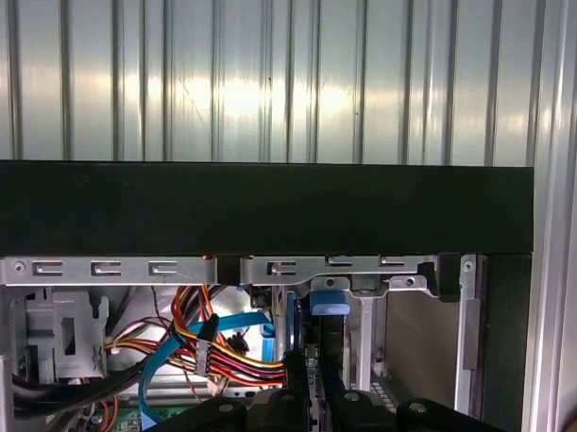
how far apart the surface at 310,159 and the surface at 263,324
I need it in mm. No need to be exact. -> My estimate is 149 millimeters.
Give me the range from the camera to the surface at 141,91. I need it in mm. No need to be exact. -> That's 304 millimeters.
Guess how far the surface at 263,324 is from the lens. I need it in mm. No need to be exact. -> The surface at 263,324 sits about 235 millimeters away.
